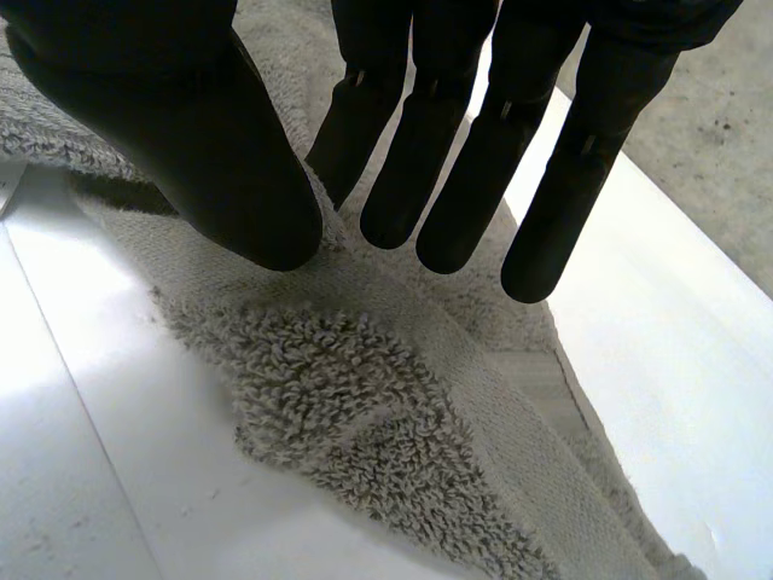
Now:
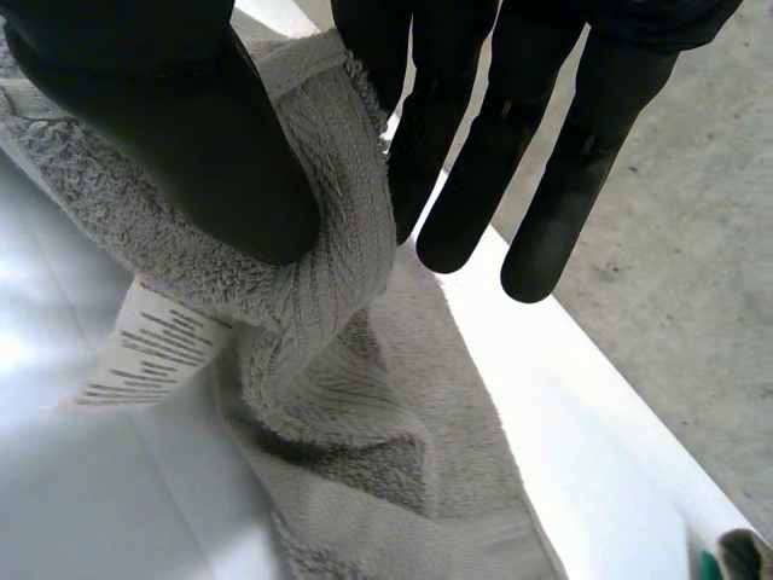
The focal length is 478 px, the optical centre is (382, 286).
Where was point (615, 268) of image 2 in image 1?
[726, 126]
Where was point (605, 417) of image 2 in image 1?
[701, 296]
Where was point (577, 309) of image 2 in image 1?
[674, 185]
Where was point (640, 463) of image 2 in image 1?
[748, 350]
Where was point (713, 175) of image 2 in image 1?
out of view
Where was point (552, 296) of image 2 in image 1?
[642, 172]
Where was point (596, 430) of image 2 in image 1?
[683, 306]
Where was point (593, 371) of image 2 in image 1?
[689, 249]
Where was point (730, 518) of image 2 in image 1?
out of view
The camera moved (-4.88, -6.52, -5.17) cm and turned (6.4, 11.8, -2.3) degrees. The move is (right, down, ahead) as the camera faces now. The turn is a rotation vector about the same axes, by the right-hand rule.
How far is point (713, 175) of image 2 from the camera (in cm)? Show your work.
In image 1: out of view, so can't triangulate
Depth ≈ 50.0 cm
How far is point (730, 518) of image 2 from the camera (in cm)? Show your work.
In image 1: out of view, so can't triangulate
Depth ≈ 47.7 cm
